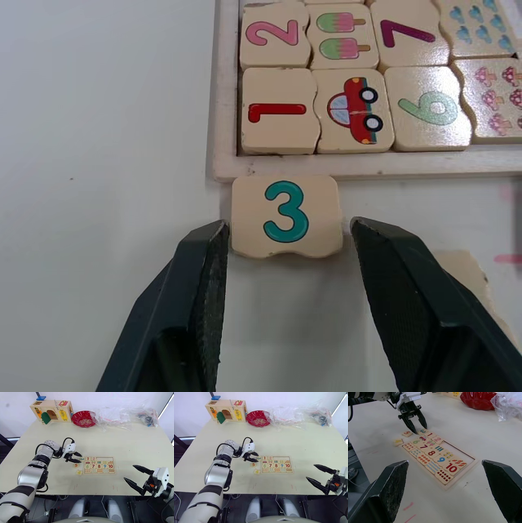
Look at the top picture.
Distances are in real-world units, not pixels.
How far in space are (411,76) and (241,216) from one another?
0.08 m

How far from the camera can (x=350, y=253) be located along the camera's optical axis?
0.337ft

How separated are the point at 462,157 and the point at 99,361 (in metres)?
0.13

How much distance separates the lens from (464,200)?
10.8 cm

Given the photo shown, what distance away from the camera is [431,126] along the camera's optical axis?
4.45 inches

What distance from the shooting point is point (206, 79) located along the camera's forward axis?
0.13 meters

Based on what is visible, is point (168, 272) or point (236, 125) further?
point (236, 125)

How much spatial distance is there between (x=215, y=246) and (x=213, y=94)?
68 millimetres

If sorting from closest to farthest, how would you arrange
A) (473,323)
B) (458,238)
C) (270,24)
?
1. (473,323)
2. (458,238)
3. (270,24)

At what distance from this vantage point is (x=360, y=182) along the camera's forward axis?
111 millimetres

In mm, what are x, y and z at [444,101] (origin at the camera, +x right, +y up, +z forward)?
(68, 35, 117)

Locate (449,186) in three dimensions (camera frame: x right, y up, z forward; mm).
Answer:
(65, 3, 109)

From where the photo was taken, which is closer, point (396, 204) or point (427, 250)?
point (427, 250)

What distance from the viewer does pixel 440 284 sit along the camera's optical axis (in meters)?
0.06

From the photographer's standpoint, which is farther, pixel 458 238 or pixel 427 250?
pixel 458 238

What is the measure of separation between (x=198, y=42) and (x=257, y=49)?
0.03 m

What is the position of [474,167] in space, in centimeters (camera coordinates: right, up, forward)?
(7.4, 1.0, 10.9)

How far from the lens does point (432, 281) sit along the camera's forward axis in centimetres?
6.3

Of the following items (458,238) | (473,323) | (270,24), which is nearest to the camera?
(473,323)

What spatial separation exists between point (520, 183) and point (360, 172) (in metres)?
0.06

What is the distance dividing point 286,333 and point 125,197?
6.9 centimetres

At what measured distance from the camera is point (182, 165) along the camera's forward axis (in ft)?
0.37

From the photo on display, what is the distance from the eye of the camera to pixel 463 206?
107mm
